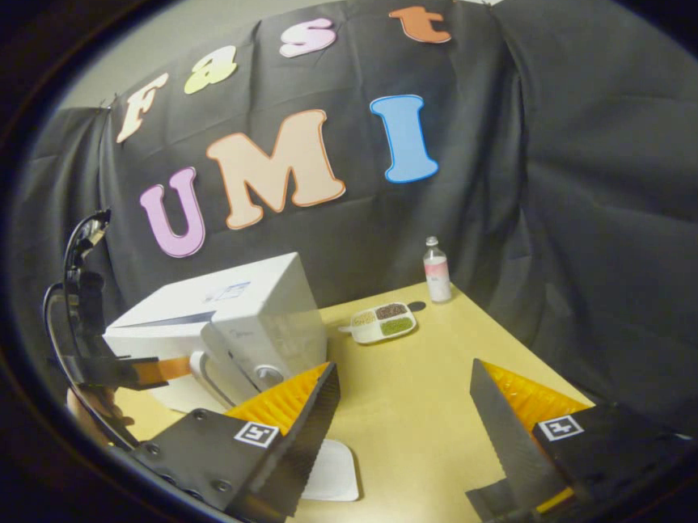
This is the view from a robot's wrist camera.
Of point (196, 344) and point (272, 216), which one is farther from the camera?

point (272, 216)

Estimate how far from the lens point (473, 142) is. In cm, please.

61.0

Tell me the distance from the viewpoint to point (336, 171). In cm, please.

65.9

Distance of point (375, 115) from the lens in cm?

60.4

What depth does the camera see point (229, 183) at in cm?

65.8

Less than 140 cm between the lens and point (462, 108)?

yep

